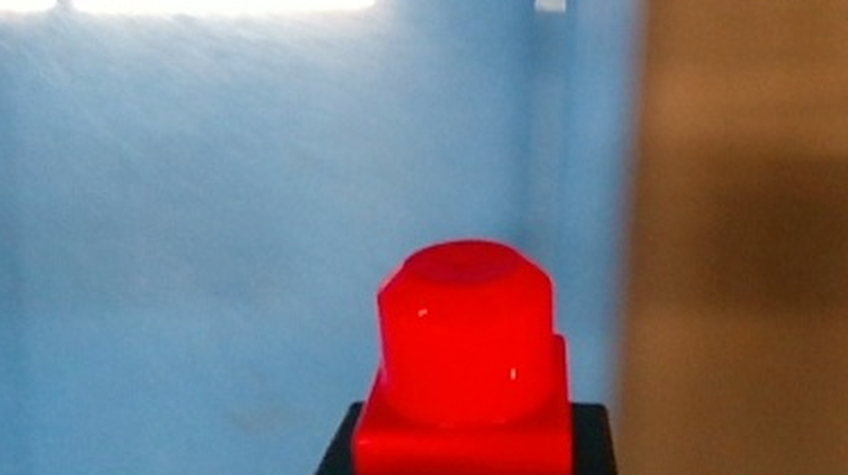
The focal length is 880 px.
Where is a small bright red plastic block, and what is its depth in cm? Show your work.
Position in the image: (464, 430)
Endpoints: (353, 442), (570, 442)
Size in pixels = 570 - 353 = 217 px
Real size ≈ 3.1 cm
Depth = focal length × real size / size in pixels = 880 × 3.1 / 217 = 12.6 cm
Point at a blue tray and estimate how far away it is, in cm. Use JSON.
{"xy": [148, 80], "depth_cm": 29.6}
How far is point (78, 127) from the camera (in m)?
0.30
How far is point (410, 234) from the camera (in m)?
0.31
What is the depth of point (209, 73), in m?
0.30
